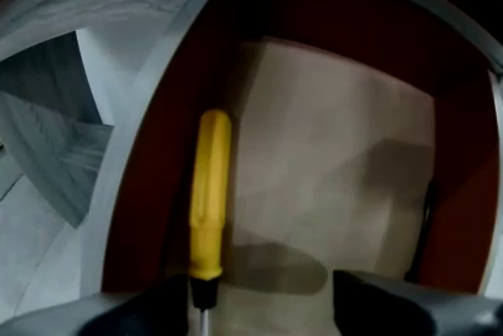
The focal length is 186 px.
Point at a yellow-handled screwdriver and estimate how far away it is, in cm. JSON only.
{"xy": [213, 191], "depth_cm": 10.4}
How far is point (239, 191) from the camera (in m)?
0.116
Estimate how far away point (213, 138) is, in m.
0.105
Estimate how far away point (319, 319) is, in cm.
10.9
